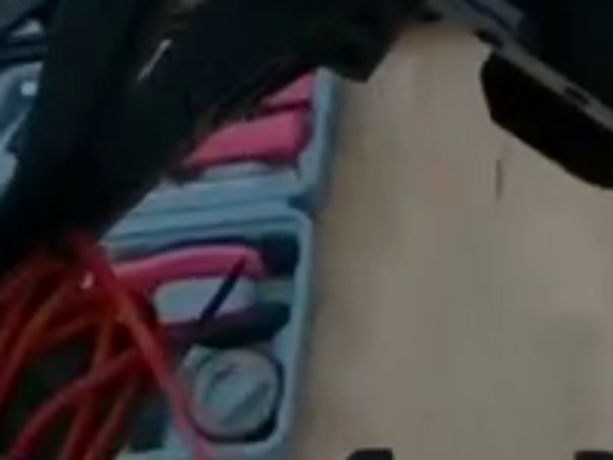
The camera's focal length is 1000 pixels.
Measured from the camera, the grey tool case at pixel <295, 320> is 42 cm away.
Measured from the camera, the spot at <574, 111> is 21 cm away.
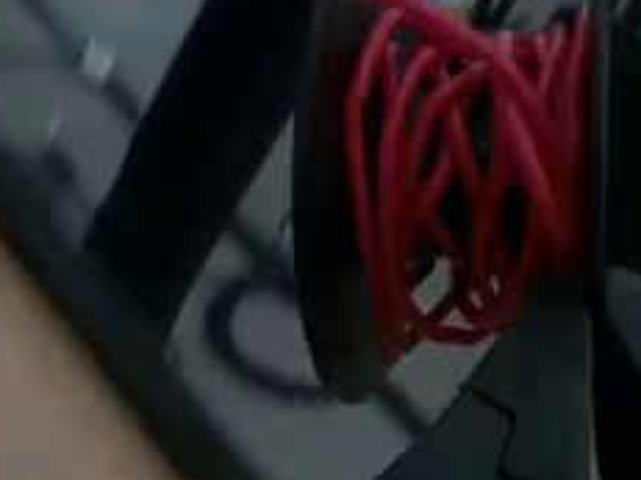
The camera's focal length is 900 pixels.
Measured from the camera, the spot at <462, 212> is 12 cm away.
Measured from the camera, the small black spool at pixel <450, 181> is 12 cm away.
